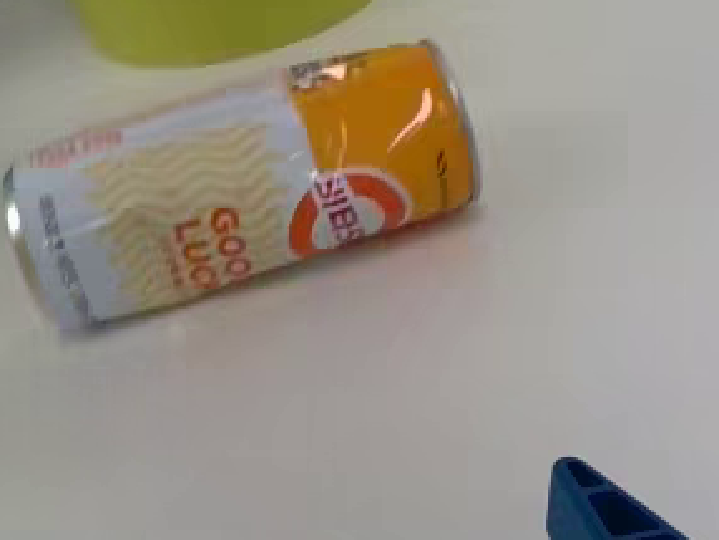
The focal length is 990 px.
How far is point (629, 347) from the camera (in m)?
0.24
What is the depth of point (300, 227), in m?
0.28
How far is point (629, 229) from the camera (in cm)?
28.3
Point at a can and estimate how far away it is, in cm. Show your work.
Pixel: (328, 154)
Edge pixels: (17, 253), (464, 113)
Span in pixels = sqrt((464 - 17)^2 + (253 - 113)^2) = 468 px
Actual span: about 13.0 cm
Distance from the camera = focal length * actual span / span in pixels = 990 * 13.0 / 468 = 27.5 cm
